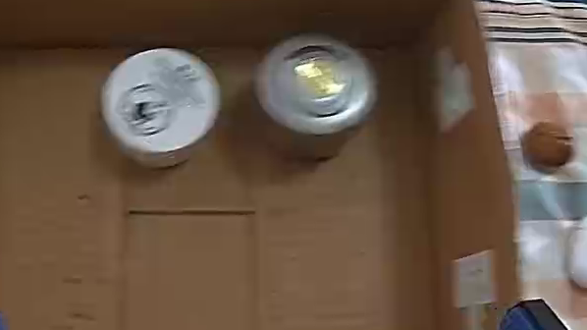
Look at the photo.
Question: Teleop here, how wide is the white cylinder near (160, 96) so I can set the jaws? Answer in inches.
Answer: 2.7 inches.

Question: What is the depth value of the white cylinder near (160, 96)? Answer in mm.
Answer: 364 millimeters.

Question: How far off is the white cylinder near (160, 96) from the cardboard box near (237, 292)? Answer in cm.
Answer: 12.9 centimeters.

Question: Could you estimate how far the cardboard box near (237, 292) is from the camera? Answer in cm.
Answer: 36.5 centimeters.

